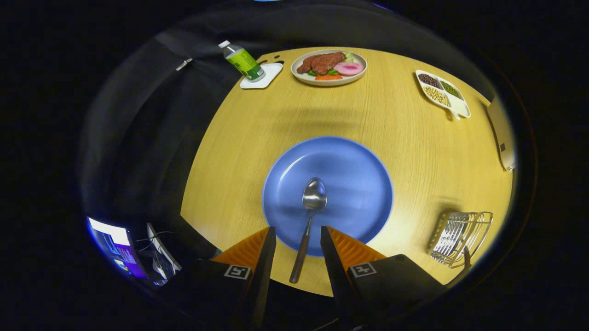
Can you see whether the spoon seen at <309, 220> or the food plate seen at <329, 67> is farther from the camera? food plate
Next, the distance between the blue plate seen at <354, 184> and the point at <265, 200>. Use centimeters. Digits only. 15.2
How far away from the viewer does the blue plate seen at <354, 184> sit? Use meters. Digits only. 0.226
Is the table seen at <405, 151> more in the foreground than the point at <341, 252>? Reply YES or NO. NO
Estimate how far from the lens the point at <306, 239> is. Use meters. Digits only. 0.210
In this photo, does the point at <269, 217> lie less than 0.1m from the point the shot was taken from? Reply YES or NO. NO
